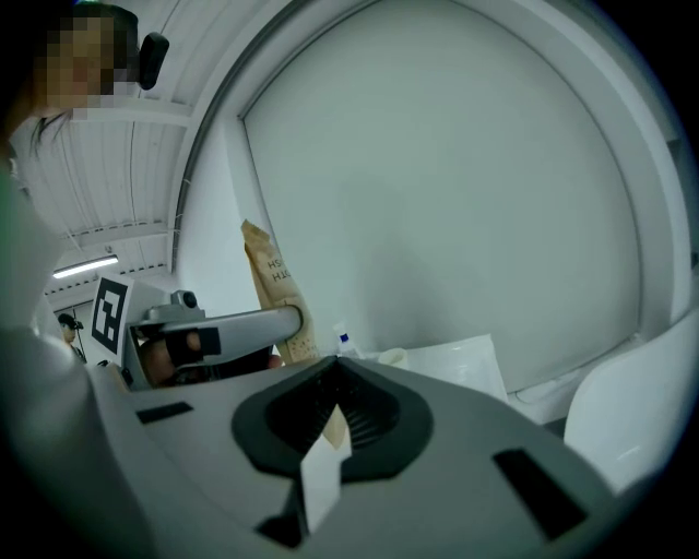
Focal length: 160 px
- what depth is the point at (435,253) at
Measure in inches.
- 18 in
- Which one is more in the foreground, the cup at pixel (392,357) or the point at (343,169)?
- The cup at pixel (392,357)
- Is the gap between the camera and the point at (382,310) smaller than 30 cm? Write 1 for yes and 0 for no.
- 0
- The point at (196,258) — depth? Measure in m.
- 1.02 m
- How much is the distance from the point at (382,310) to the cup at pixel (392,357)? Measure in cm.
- 21 cm
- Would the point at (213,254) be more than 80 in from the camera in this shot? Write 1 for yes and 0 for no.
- 0
